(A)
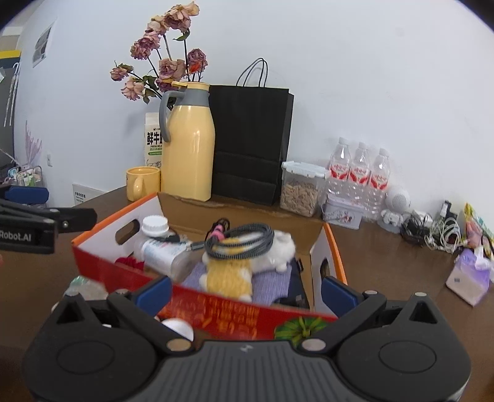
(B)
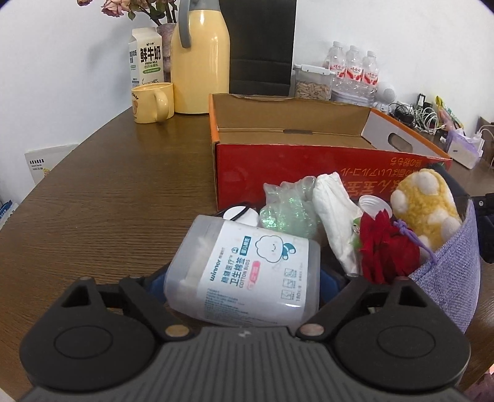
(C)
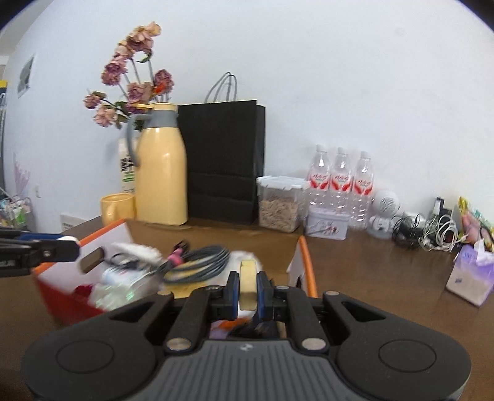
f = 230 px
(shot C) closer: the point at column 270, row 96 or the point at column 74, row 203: the point at column 270, row 96
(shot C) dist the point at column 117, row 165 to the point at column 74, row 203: 459 mm
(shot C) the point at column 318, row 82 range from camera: 550 mm
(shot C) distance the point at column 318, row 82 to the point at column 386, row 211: 414 mm
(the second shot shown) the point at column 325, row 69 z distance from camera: 509 mm
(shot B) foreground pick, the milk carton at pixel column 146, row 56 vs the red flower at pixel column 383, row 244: the red flower
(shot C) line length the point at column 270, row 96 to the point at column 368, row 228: 481 mm
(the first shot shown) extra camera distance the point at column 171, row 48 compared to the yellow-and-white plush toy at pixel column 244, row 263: 387 mm
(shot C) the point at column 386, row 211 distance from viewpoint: 548 mm
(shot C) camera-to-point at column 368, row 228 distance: 600 mm
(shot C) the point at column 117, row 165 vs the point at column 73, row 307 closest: the point at column 73, row 307
